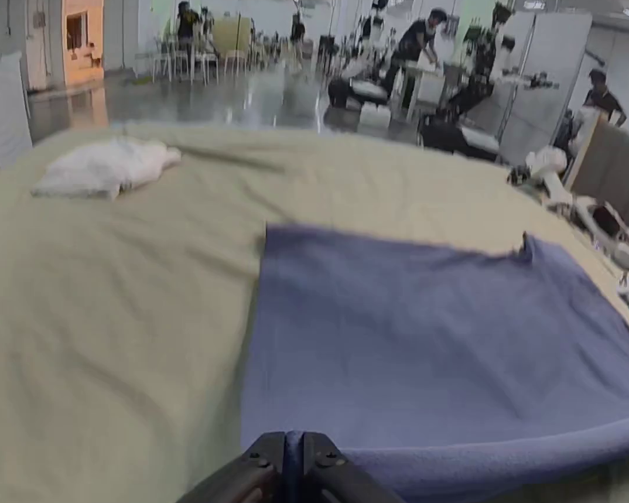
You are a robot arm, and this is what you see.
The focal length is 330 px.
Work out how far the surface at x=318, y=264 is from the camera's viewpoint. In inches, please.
16.9in
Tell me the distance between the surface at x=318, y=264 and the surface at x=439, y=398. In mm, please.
223mm
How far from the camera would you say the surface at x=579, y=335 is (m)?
0.405m
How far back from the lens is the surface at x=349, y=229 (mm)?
522mm
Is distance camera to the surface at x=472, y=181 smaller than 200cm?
Yes
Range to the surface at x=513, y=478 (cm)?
12.9cm
